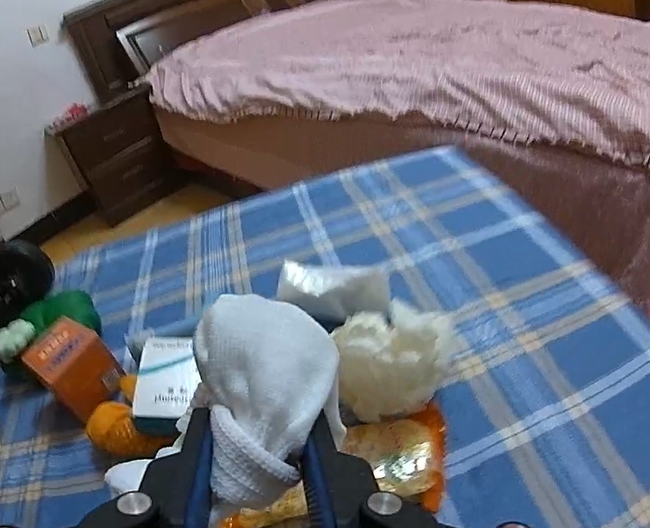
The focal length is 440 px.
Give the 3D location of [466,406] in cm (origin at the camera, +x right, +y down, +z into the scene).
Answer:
(7.2, 6.8, 20.5)

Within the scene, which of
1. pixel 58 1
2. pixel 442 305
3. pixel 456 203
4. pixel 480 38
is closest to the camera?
pixel 442 305

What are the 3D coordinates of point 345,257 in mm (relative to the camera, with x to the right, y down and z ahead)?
(15, -4, 322)

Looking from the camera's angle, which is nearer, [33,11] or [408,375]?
[408,375]

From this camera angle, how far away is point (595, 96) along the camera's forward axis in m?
0.604

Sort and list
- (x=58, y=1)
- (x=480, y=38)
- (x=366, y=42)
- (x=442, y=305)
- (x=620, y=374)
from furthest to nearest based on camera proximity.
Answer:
(x=58, y=1)
(x=366, y=42)
(x=480, y=38)
(x=442, y=305)
(x=620, y=374)

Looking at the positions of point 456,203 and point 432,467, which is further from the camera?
point 456,203

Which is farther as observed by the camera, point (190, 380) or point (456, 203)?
point (456, 203)

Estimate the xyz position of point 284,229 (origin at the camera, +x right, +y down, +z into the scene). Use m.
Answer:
(-0.034, -0.030, 0.373)

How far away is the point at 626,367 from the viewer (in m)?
0.195

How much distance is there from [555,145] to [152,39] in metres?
1.876

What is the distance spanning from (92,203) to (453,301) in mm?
2113

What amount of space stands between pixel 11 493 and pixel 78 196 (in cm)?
204.3

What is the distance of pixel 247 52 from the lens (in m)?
1.613

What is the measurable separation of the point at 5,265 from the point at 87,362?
0.618 ft

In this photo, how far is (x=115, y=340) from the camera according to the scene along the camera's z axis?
0.980 feet

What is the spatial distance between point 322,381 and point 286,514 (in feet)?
0.272

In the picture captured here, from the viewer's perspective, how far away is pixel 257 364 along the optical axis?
0.377ft

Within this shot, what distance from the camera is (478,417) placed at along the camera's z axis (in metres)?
0.198

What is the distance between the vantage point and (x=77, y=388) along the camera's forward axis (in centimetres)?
22.8

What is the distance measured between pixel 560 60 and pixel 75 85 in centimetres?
196.2

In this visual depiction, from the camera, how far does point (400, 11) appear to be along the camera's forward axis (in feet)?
6.251

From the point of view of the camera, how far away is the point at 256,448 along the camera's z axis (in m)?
0.098
